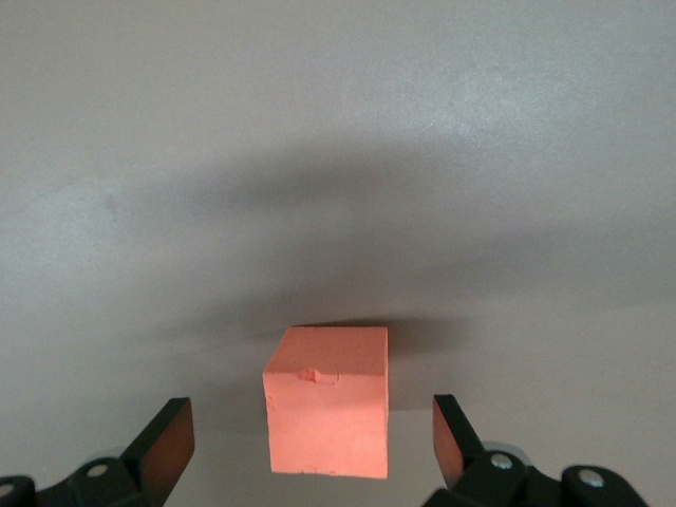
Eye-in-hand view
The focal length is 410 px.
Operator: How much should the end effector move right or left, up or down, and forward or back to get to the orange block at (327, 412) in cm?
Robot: 0.5 right, 2.8 down, 4.6 forward
